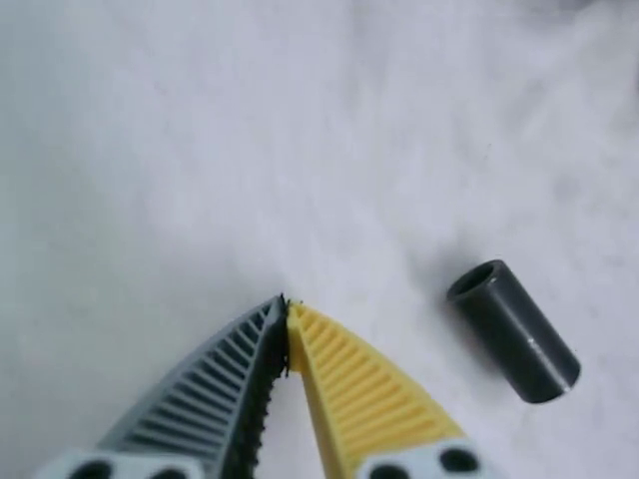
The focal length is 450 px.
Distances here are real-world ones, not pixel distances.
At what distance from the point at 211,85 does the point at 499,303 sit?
97 mm

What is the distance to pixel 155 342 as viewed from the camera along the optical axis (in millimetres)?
132

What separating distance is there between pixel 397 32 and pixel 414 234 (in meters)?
0.055

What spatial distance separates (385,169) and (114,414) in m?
0.107

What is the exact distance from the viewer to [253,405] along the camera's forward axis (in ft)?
0.305

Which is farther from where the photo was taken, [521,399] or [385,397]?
[521,399]

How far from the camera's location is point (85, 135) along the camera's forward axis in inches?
5.08

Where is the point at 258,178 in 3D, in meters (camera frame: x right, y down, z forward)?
(-0.018, -0.017, 0.128)

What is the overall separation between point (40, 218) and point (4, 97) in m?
0.036

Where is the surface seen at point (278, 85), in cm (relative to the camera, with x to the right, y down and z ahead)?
(-1.2, -4.3, 12.5)

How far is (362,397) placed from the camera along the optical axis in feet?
0.306

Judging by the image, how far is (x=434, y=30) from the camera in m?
0.122

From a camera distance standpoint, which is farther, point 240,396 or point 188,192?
point 188,192

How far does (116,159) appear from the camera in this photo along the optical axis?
0.129 m

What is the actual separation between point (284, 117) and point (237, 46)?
23 millimetres

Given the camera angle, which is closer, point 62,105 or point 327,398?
point 327,398

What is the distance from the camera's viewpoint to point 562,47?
0.121 meters

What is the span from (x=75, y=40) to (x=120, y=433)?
107 mm

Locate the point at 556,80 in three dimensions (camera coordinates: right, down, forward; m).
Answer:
(0.063, -0.043, 0.121)

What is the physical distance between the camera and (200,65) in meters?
0.126

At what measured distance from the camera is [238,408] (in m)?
0.088
